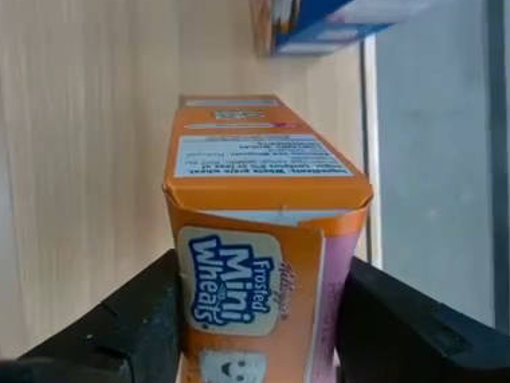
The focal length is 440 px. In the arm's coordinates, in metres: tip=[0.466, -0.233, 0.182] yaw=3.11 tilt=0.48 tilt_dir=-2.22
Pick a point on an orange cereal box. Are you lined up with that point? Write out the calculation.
Orange cereal box: at (259, 214)
Spot straight below the gripper: (266, 270)
Error right in the image ≈ -0.012 m
Error up in the image ≈ 0.015 m
Image right, in the arm's axes = (cos(yaw), sin(yaw)) = (cos(3.11), sin(3.11)) = (-1.000, 0.032)
Image up, in the arm's axes = (-sin(yaw), cos(yaw)) = (-0.032, -1.000)
Move = error right * image right + error up * image up = -0.012 * (-1.000, 0.032) + 0.015 * (-0.032, -1.000) = (0.012, -0.015) m
Goal = tip + move = (0.466, -0.233) + (0.012, -0.015) = (0.478, -0.248) m
Length of the move = sqrt(0.012^2 + (-0.015)^2) = 0.019 m
Lined up (within 0.02 m)? 0.019 < 0.02, so yes
